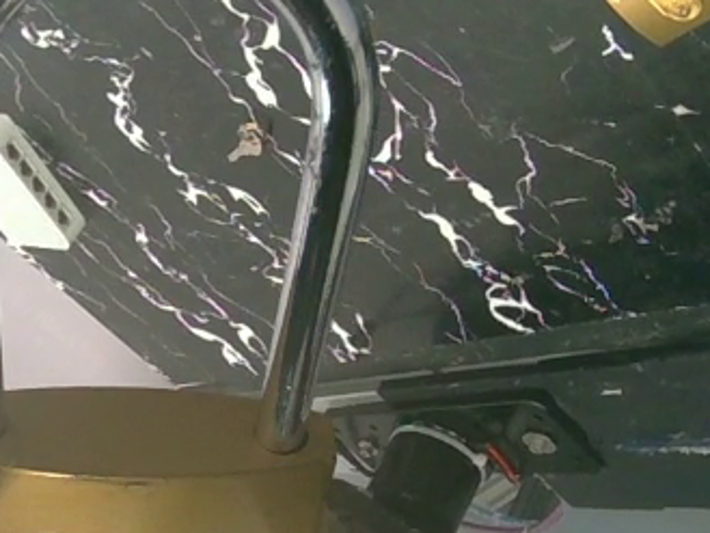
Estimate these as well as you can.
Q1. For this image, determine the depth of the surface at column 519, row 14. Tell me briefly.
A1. Roughly 36.6 cm from the viewpoint.

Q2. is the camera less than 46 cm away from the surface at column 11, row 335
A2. no

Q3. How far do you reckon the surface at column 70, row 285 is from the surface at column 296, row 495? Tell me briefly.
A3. Somewhere around 63.2 cm.

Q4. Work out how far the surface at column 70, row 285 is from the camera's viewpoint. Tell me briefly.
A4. 72.2 cm.

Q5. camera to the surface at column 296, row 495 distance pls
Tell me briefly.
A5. Estimated at 12.9 cm.

